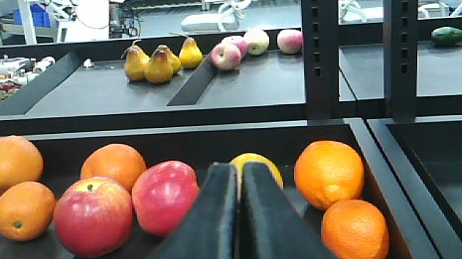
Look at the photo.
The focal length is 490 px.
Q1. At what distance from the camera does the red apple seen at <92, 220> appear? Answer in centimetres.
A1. Somewhere near 57.2 cm.

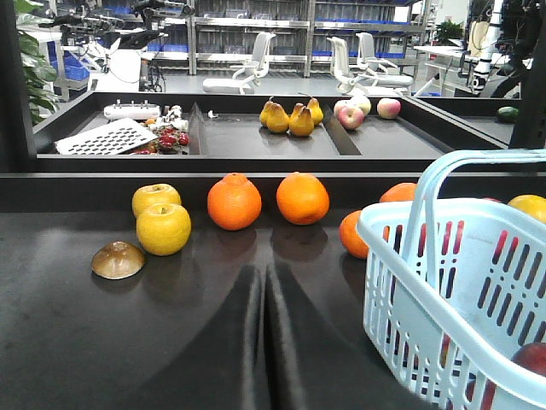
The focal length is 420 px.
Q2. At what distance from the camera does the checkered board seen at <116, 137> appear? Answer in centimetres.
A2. Somewhere near 107.5 cm.

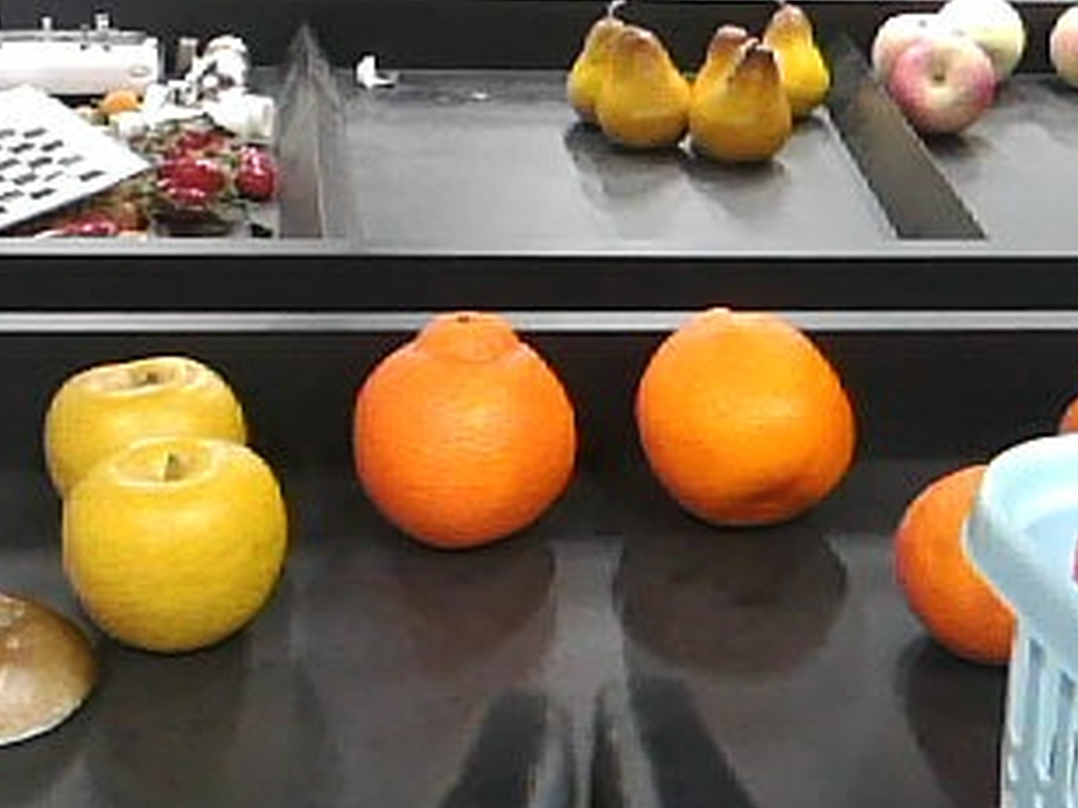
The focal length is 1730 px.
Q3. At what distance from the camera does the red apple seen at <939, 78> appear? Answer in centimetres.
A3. Somewhere near 132.3 cm.

